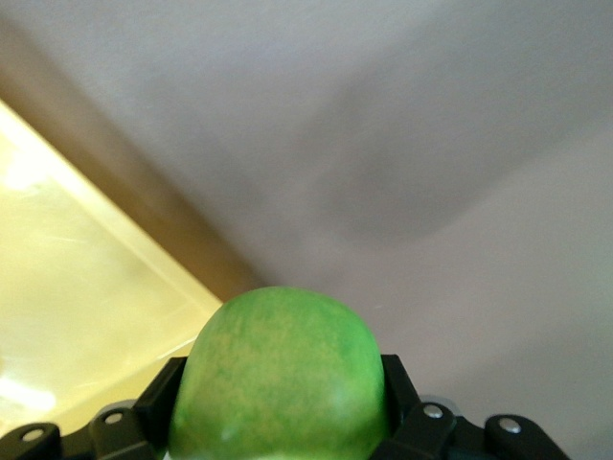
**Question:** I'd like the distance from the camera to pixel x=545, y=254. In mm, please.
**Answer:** 271

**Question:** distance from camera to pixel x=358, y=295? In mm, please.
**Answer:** 281

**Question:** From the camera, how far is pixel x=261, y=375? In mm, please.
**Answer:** 109

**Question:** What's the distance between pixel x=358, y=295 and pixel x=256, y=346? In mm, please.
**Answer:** 176

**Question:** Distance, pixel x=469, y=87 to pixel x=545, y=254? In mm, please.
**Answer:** 146

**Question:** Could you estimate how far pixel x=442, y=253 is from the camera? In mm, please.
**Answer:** 265

